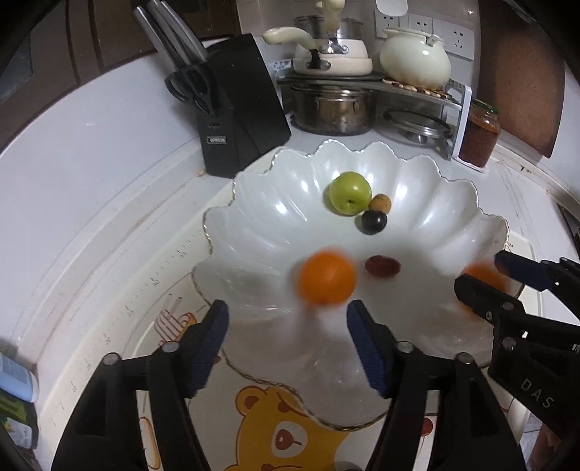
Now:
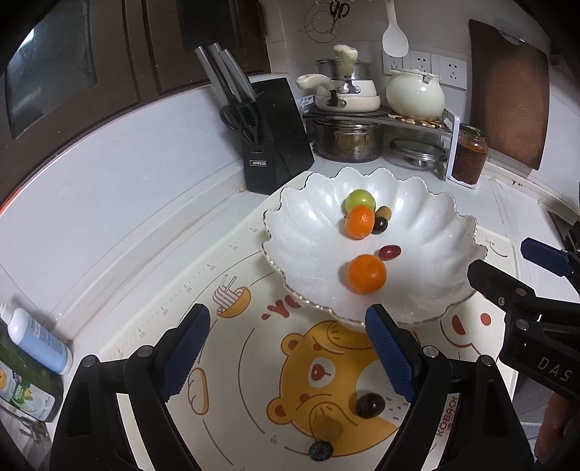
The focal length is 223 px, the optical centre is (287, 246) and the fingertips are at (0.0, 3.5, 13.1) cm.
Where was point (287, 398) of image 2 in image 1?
[245, 466]
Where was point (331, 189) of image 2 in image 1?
[308, 170]
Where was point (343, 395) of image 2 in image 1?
[316, 468]
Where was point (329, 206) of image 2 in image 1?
[306, 194]
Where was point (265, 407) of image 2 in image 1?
out of view
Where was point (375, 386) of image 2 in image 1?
[355, 457]
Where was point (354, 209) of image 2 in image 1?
[342, 199]
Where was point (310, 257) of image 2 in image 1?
[273, 270]
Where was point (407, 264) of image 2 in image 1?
[413, 277]
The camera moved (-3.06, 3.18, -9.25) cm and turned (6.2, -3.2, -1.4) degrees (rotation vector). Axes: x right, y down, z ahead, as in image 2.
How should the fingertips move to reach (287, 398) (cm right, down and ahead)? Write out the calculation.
Match in image 1: (245, 466)
Lens distortion: too large to triangulate
Estimated depth ≈ 18.1 cm
Right of the camera ≈ 0.0 cm
Down from the camera ≈ 14.8 cm
From the fingertips = (right, down, depth) - fingertips = (0.0, 14.8, 18.1) - (0.0, 3.5, 13.1) = (0.0, 11.3, 5.0) cm
Is that point where the fingertips would close? no
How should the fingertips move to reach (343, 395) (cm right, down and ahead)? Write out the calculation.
Match in image 1: (316, 468)
Lens distortion: too large to triangulate
Estimated depth ≈ 17.5 cm
Right of the camera ≈ 5.4 cm
Down from the camera ≈ 14.4 cm
From the fingertips = (right, down, depth) - fingertips = (5.4, 14.4, 17.5) - (0.0, 3.5, 13.1) = (5.4, 10.9, 4.4) cm
Is that point where the fingertips would close? no
